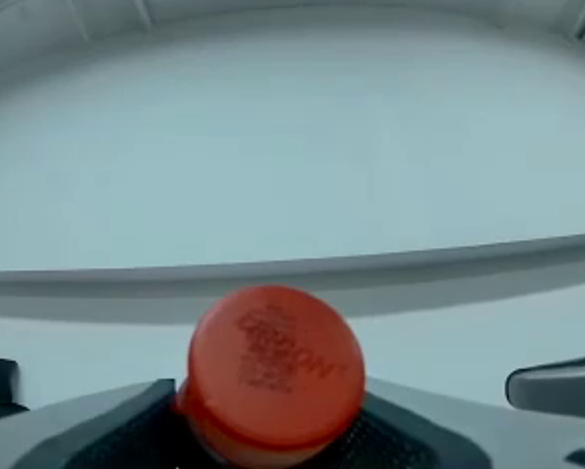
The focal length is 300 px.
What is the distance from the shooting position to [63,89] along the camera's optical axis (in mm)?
1330

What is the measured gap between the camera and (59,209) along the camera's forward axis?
38.33 inches

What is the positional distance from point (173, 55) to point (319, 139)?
1.007 meters

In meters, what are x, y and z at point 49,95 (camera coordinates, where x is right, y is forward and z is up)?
(-1.380, 1.314, 0.826)

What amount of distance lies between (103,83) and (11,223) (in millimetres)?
893

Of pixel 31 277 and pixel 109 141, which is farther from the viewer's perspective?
pixel 109 141

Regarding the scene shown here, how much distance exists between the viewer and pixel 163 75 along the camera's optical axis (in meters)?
1.332

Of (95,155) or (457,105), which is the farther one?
(457,105)

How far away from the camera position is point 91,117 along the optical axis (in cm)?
120.6

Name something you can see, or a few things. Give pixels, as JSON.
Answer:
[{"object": "cap", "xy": [273, 365]}]

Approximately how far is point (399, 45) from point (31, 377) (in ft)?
7.551

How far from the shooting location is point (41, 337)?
0.894 metres

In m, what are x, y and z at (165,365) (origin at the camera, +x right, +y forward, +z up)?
(-0.407, 0.891, -0.438)

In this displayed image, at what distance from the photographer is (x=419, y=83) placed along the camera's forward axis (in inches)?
51.78

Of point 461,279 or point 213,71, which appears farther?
point 213,71

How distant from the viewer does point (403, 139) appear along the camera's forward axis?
1.144 m

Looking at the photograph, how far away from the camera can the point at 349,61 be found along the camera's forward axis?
1.376 metres

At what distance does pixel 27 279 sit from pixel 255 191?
0.996 m
